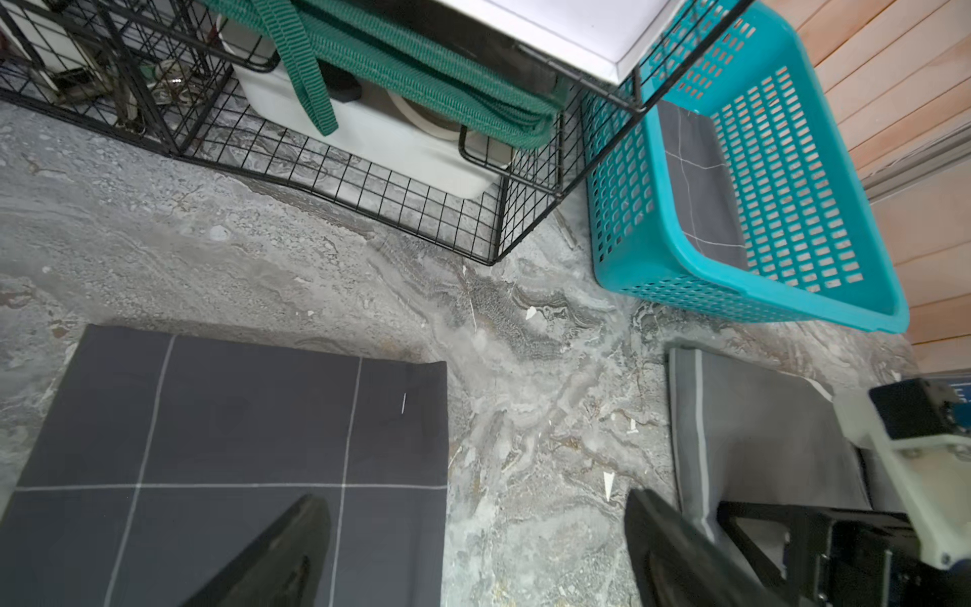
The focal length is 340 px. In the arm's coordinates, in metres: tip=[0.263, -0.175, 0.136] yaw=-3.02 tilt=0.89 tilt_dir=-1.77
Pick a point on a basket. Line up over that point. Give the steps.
Basket: pixel (821, 270)
Where the gripper would land: (409, 472)
Error right in the image: about 0.360 m
Error up in the image: about 0.153 m
Image right, in the arm's axes = (cos(yaw), sin(yaw)) = (cos(-3.02), sin(-3.02)) = (-0.993, -0.121)
Image up, in the arm's axes = (-sin(yaw), cos(yaw)) = (0.121, -0.993)
Move = error right * image right + error up * image up = 0.360 * (-0.993, -0.121) + 0.153 * (0.121, -0.993) = (-0.339, -0.195) m
New position = tip + move = (0.263, -0.175) + (-0.339, -0.195) = (-0.076, -0.370) m
Distance to move = sqrt((-0.339)^2 + (-0.195)^2) = 0.391 m
Lined up already (within 0.02 m)? 0.391 >= 0.02, so no
